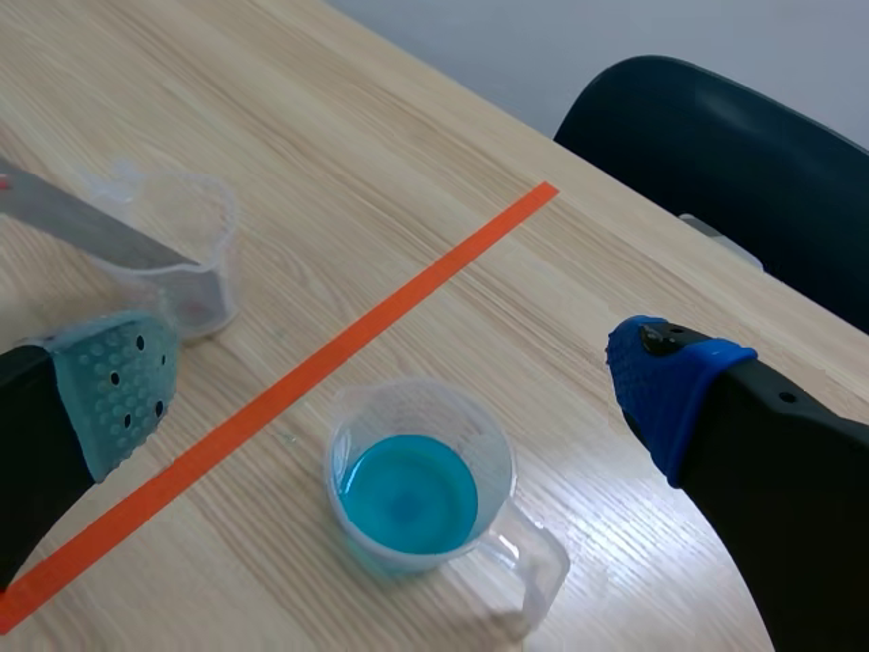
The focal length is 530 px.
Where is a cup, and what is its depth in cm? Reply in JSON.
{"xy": [421, 408], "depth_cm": 31.9}
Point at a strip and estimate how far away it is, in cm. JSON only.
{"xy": [83, 550], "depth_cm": 28.9}
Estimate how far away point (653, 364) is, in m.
0.10
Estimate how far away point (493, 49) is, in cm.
96.6
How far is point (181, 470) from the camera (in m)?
0.32
